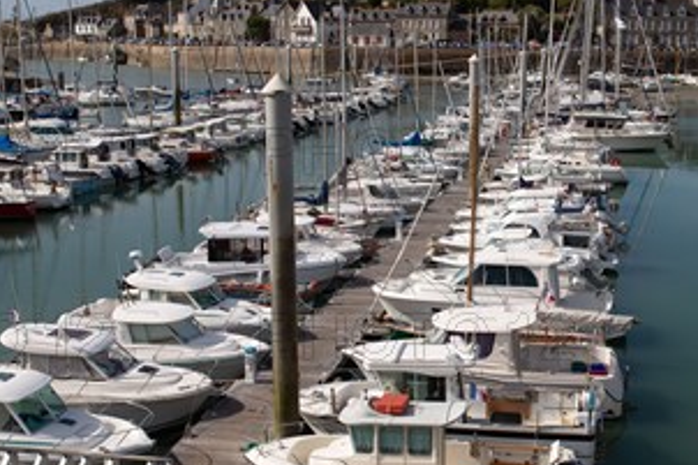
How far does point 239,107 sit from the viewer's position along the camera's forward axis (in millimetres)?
79072

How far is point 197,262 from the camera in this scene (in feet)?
94.7

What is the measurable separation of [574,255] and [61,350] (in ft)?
41.9

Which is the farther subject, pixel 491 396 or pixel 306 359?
pixel 306 359

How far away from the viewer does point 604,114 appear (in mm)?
68507

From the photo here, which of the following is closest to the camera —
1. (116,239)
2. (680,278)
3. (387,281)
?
(387,281)

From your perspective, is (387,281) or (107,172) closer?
(387,281)

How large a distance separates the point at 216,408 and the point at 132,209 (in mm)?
28680

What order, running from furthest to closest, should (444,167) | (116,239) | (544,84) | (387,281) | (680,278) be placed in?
1. (544,84)
2. (444,167)
3. (116,239)
4. (680,278)
5. (387,281)

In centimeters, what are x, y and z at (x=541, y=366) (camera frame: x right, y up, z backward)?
(350, -244, -1998)

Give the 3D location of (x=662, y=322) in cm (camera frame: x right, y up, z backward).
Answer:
(787, -228, -2739)

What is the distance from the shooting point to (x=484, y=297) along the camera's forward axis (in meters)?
23.9

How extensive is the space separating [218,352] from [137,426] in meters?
3.46

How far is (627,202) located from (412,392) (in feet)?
105

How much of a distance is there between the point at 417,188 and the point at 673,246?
10.6m

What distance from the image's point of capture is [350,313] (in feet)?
82.4

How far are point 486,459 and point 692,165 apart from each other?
47378 mm

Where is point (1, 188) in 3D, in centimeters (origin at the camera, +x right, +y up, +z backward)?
(-1291, 166, -4357)

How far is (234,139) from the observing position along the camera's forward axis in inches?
2552

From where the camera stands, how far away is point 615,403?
65.5ft

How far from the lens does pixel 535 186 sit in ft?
137

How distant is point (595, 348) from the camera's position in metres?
20.6

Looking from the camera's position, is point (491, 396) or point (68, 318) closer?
point (491, 396)
